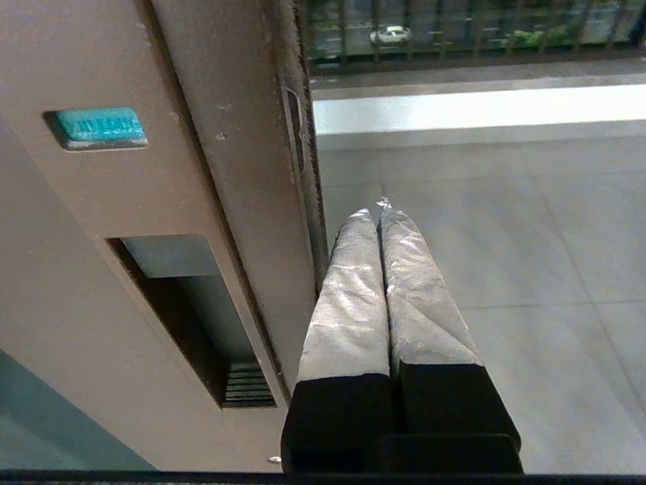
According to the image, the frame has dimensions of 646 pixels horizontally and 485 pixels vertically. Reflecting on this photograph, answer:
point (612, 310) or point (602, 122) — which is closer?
point (612, 310)

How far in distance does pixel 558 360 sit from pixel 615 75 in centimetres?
117.1

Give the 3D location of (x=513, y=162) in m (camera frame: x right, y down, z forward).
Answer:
(0.765, -0.322, 1.730)

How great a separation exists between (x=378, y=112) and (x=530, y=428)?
48.03 inches

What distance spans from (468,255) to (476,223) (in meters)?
0.156

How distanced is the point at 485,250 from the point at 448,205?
23.6 centimetres

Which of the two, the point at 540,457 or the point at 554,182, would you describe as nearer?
the point at 540,457

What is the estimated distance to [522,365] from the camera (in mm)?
1201

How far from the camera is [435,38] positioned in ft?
5.432

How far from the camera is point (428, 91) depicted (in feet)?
5.513

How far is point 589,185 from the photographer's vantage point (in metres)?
1.625

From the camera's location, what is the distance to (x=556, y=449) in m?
1.056

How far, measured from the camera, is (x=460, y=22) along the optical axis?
160.7 cm

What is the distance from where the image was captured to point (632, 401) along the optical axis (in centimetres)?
111.3

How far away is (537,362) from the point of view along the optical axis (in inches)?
47.35

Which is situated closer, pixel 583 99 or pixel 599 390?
pixel 599 390

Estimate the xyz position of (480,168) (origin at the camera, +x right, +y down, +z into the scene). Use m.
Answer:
(0.628, -0.293, 1.722)

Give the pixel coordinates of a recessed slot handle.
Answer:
[193, 317]
